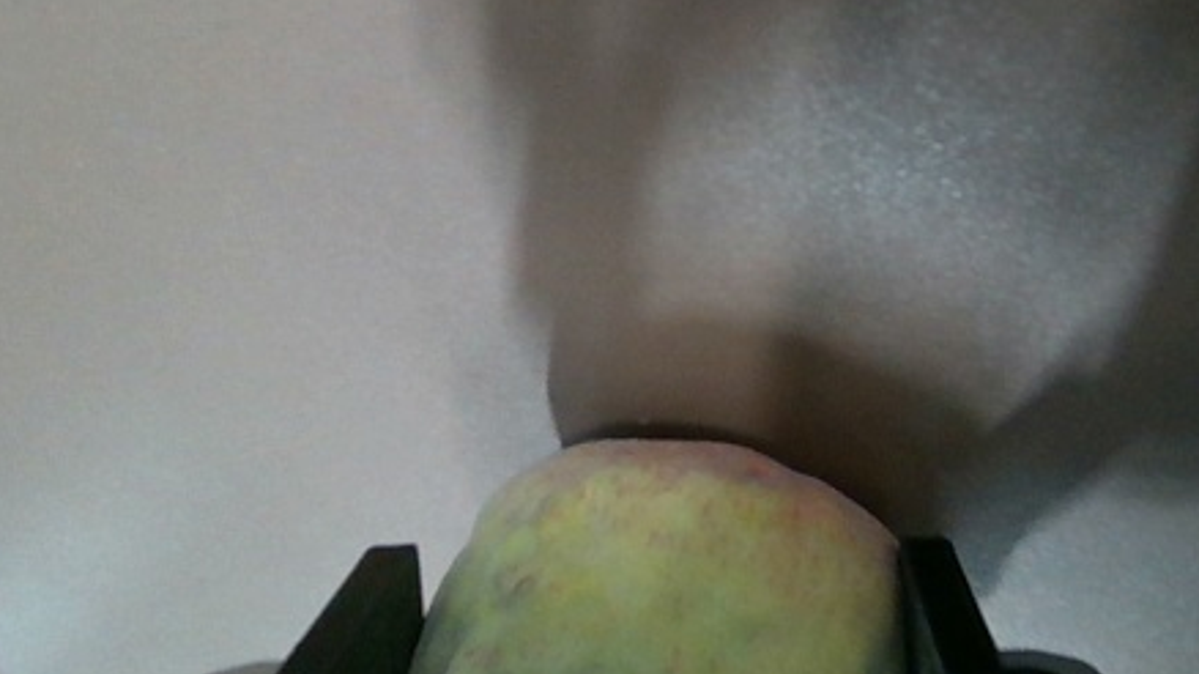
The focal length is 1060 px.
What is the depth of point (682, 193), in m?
0.133
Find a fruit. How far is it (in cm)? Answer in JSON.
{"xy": [661, 650], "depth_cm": 12.3}
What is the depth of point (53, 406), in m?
0.258
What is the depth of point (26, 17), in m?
0.161
